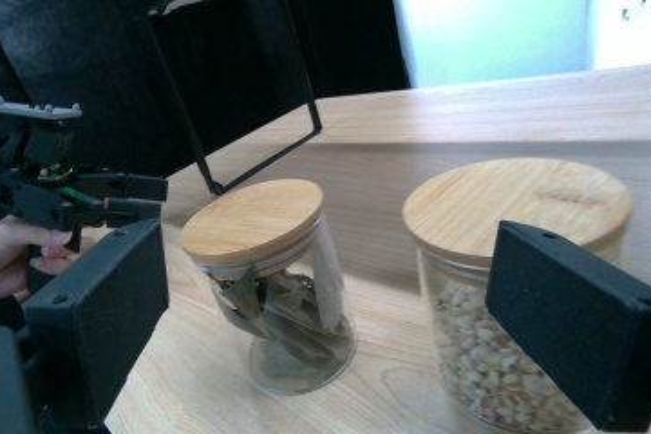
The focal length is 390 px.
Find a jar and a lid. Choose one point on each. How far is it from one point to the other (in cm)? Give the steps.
Jar: pixel (257, 241), depth ≈ 15.3 cm
Lid: pixel (556, 194), depth ≈ 12.6 cm
Offset across the image ≈ 10.0 cm
Depth offset = 15.3 − 12.6 = 2.7 cm
Straight-line distance = √(offset across the image² + depth offset²) = √(10.0² + 2.7²) = 10.4 cm
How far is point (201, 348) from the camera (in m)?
0.236
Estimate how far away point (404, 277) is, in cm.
24.1
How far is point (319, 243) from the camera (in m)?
0.168
